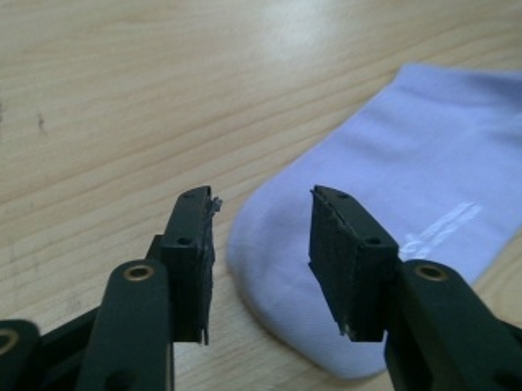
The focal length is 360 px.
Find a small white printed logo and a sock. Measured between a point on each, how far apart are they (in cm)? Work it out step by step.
Small white printed logo: pixel (418, 246), depth ≈ 14.1 cm
Sock: pixel (449, 153), depth ≈ 16.6 cm
Difference across the image ≈ 4.9 cm
Depth difference = 16.6 - 14.1 = 2.5 cm
Total distance = sqrt(difference across the image^2 + depth difference^2) = sqrt(4.9^2 + 2.5^2) = 5.5 cm
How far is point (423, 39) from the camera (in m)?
0.206
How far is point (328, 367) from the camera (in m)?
0.120
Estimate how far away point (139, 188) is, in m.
0.163
